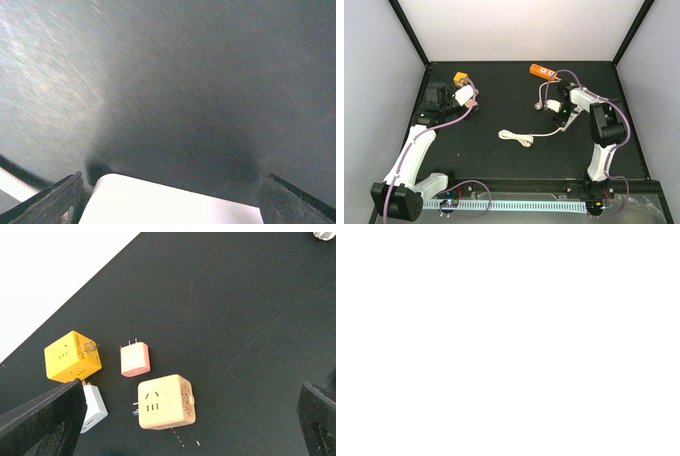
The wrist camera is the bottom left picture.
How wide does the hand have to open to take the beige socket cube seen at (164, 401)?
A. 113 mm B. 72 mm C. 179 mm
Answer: B
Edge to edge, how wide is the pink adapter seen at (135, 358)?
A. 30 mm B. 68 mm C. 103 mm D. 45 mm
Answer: D
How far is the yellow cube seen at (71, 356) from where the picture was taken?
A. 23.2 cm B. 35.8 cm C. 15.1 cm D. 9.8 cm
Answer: B
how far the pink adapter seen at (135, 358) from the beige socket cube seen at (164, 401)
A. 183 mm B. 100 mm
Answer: B
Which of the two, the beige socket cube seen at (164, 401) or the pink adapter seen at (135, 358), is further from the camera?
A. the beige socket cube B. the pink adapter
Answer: B
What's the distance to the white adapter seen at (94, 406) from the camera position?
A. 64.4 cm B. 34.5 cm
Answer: B
